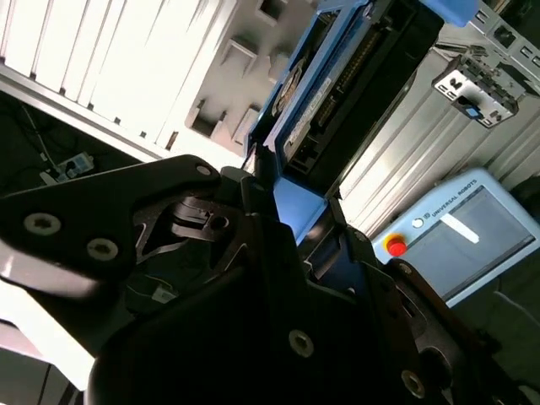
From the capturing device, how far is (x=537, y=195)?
0.54 m

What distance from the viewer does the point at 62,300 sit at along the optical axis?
6.4 centimetres

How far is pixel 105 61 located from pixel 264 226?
45.2cm

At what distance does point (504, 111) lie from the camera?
345 mm

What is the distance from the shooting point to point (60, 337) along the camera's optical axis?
61mm

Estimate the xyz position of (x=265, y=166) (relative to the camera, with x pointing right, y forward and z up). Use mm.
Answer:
(-1, 136, 14)

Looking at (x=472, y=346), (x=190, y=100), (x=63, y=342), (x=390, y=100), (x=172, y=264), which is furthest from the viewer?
(x=172, y=264)

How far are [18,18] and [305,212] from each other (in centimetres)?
49.0

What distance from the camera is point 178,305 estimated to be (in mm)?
68

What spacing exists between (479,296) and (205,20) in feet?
6.40

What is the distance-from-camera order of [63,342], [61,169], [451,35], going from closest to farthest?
[63,342] < [451,35] < [61,169]

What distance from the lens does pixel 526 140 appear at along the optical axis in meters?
0.50

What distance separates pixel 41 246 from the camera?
6.1 centimetres

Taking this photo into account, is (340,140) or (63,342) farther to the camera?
(340,140)

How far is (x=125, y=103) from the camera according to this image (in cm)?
46.8

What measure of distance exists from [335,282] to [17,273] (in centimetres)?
8.6

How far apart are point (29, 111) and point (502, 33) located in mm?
1489

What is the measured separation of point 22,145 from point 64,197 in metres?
1.57

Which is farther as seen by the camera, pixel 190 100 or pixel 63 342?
pixel 190 100

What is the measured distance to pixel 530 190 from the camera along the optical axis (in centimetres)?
53.8

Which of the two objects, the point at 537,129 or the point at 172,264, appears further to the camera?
the point at 172,264

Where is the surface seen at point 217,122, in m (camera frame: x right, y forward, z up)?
(-0.068, 0.441, 0.103)

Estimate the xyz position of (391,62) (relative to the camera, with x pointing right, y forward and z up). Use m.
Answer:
(0.044, 0.118, 0.049)
